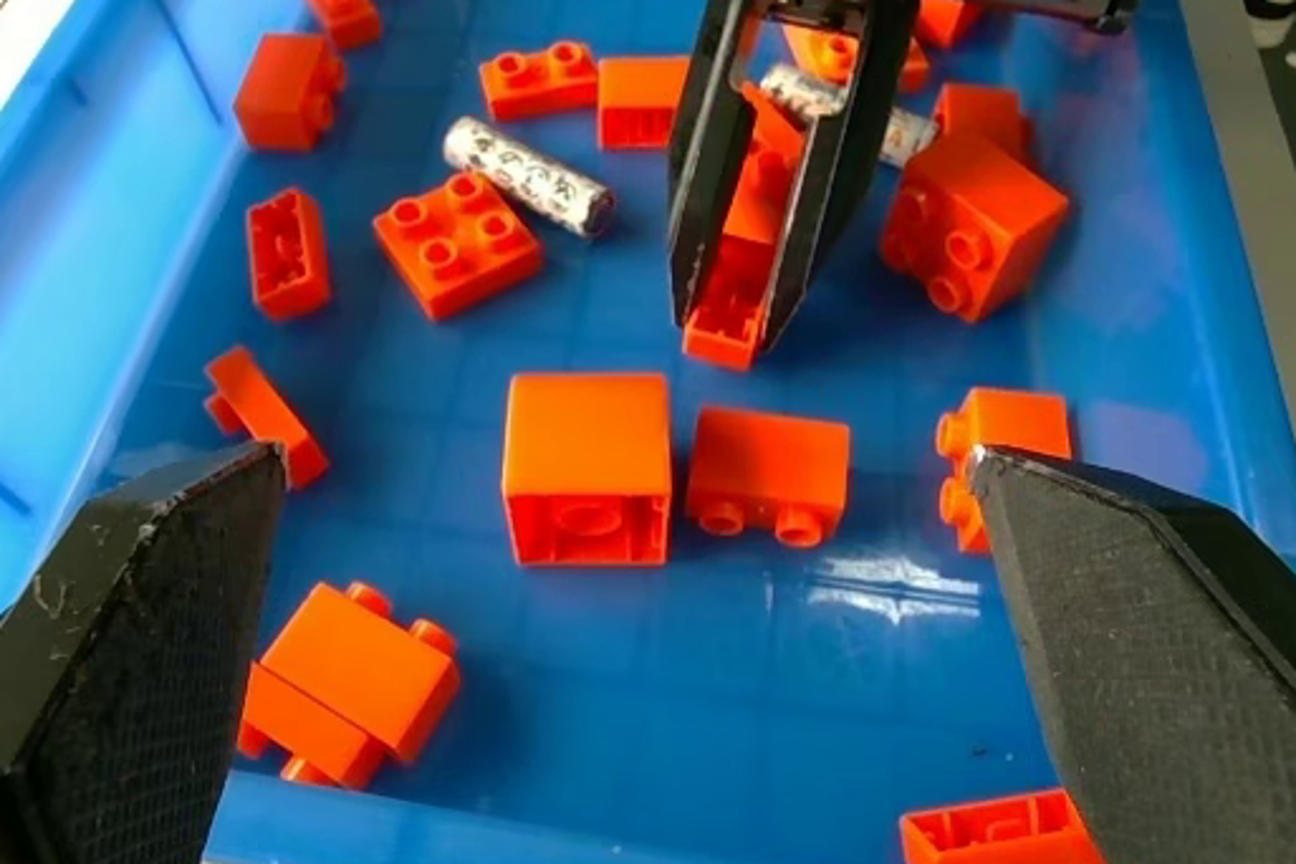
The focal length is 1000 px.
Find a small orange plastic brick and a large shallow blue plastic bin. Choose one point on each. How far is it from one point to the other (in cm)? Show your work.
Small orange plastic brick: at (587, 435), depth ≈ 17.9 cm
Large shallow blue plastic bin: at (678, 756), depth ≈ 17.5 cm
Offset in the image plane ≈ 5.9 cm
Depth offset = 17.9 − 17.5 = 0.4 cm
Straight-line distance = √(offset in the image plane² + depth offset²) = √(5.9² + 0.4²) = 5.9 cm
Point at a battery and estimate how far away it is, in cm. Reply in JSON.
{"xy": [531, 180], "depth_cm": 23.8}
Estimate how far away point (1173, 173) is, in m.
0.174
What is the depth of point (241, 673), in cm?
8.5
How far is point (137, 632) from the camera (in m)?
0.067
